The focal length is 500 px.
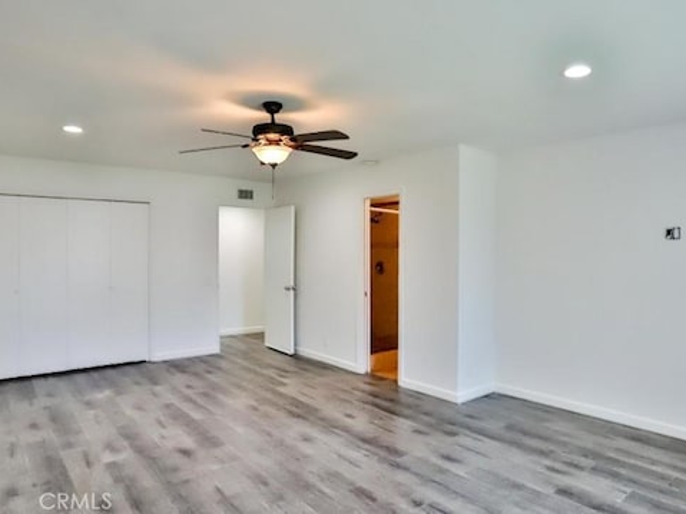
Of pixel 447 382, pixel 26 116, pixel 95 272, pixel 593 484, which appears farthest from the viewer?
pixel 95 272

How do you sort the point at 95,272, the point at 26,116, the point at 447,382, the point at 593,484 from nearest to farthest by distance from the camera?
the point at 593,484
the point at 26,116
the point at 447,382
the point at 95,272

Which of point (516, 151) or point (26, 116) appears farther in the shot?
point (516, 151)

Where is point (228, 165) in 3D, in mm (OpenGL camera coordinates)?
(-1355, 1090, -5997)

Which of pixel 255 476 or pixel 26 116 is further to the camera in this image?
pixel 26 116

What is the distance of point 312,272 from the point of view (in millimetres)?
6593

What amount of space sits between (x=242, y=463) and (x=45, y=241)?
12.9ft

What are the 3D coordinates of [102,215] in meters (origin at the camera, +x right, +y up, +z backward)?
(-2.87, 0.50, -6.11)

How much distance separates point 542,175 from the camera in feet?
15.1

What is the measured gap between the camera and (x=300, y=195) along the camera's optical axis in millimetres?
6843

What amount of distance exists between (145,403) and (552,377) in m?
3.80

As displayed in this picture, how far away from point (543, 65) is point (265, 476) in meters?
2.96

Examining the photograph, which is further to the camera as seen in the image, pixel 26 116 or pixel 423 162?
pixel 423 162

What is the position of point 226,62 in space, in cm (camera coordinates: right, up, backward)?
(-62, 105, -272)

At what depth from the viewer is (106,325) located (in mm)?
6142

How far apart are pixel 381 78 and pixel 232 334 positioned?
6373 millimetres

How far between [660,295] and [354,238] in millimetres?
3191

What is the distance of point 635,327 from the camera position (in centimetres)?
400

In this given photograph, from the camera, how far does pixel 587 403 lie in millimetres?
4314

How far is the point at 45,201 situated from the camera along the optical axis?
19.0 feet

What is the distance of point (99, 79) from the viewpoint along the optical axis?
3.04 metres

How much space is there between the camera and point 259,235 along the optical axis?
8.86 meters

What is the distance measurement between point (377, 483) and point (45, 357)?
4504 mm
